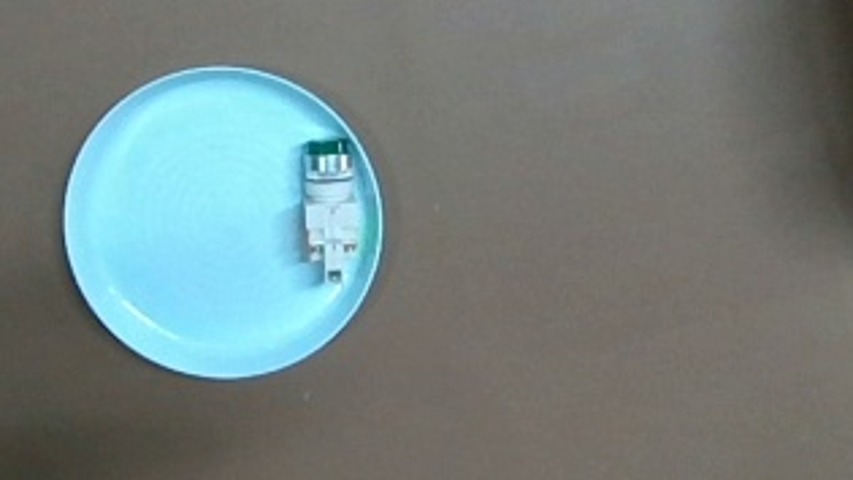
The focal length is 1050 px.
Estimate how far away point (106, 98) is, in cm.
61.3
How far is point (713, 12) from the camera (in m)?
0.609
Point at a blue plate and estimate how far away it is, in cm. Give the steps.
Position in the image: (182, 193)
Endpoints: (223, 69), (223, 378)
Apparent size = 378 - 69 = 309 px
Real size ≈ 18.3 cm
Depth = focal length · real size / apparent size = 1050 · 18.3 / 309 = 62.2 cm
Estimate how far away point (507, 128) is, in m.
0.618
